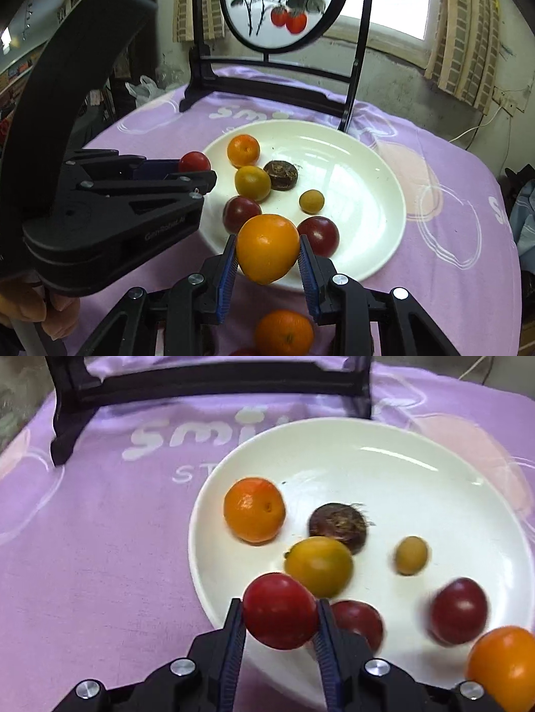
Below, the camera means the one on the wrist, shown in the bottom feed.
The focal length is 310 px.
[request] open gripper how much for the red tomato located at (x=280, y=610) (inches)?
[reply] 1.0 inches
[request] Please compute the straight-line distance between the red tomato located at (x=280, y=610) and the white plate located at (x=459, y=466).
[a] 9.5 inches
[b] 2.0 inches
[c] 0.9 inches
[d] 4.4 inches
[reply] [a]
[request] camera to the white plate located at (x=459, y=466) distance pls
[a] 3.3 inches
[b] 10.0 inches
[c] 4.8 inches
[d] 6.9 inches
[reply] [b]
